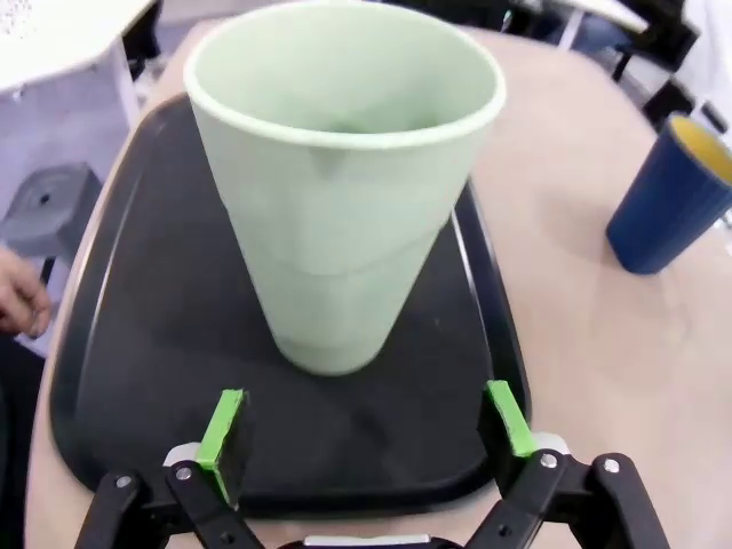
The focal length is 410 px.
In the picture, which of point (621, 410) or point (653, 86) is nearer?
point (621, 410)

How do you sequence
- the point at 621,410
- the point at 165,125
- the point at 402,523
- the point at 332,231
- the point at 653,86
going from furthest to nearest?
the point at 653,86 > the point at 165,125 > the point at 621,410 > the point at 402,523 > the point at 332,231

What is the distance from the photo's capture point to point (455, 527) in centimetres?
18.2

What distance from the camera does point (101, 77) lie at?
195.2 centimetres

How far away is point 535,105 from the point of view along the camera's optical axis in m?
0.403

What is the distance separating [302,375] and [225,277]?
0.079 m

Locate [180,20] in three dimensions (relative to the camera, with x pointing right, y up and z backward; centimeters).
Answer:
(-134.9, 192.6, -239.5)

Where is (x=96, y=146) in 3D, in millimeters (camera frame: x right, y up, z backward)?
(-1268, 643, -1604)

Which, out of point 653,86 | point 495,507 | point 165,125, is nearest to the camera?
point 495,507

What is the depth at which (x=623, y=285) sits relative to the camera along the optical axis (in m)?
0.277

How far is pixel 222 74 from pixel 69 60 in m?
0.533

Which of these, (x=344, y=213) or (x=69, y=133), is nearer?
(x=344, y=213)

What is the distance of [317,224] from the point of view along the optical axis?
0.100m

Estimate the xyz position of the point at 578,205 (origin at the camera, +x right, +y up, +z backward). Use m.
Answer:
(0.183, 0.066, -0.318)

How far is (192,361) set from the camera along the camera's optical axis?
213 mm

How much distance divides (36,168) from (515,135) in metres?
2.134

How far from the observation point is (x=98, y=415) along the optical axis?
18.9 cm

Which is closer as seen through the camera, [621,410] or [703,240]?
[621,410]

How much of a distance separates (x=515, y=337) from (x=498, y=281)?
3.8cm

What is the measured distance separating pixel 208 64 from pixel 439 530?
0.220 meters

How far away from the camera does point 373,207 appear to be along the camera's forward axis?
0.315 feet

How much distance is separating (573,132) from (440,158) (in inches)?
15.13

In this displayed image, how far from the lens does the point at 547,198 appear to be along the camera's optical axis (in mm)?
317
